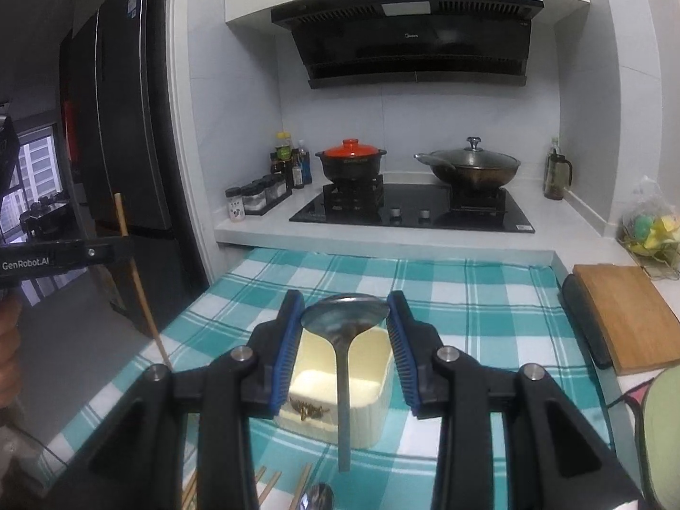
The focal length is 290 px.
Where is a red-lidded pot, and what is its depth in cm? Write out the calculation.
Pixel: (355, 162)
Edges: (321, 162), (380, 158)
Apparent size = sqrt((380 - 321)^2 + (162 - 158)^2) = 59 px
Actual size ≈ 20.1 cm
Depth = focal length * actual size / apparent size = 290 * 20.1 / 59 = 98.8 cm
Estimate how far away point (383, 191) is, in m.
1.128
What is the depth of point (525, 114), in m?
0.970
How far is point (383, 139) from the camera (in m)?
1.214
